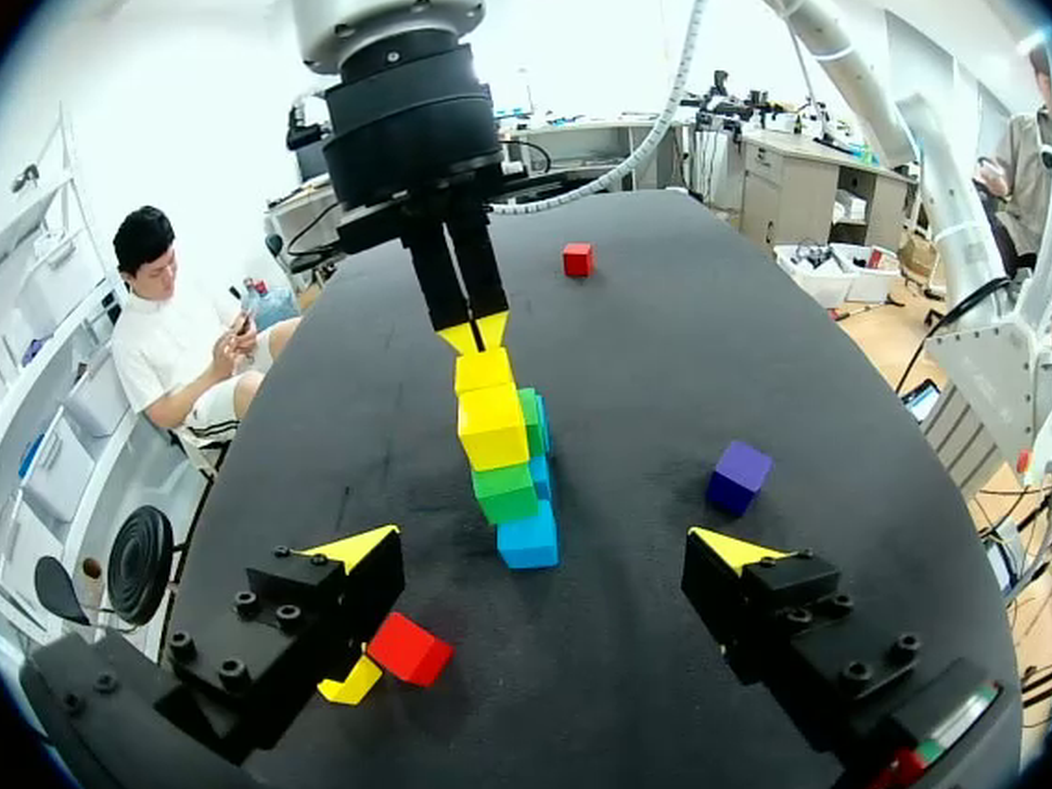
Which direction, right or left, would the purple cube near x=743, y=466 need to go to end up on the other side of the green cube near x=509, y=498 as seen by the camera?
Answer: left
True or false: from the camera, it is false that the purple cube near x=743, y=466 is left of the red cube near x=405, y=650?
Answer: true
